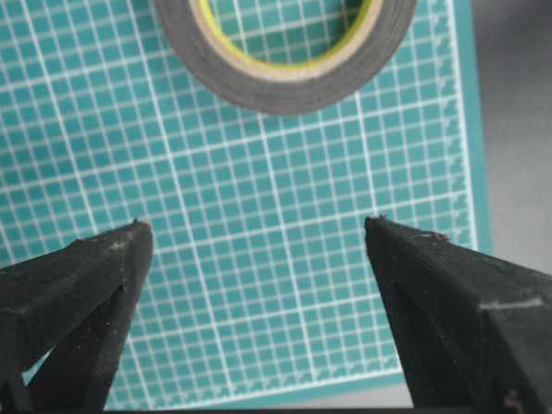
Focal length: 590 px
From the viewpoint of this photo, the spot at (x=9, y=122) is 12.0in away.
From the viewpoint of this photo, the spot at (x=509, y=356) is 3.4in away.
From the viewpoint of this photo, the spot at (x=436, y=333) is 5.3in away.
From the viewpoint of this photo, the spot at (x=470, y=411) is 3.8in away.
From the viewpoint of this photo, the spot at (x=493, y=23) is 11.3in away.
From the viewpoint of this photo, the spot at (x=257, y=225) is 12.7in away.
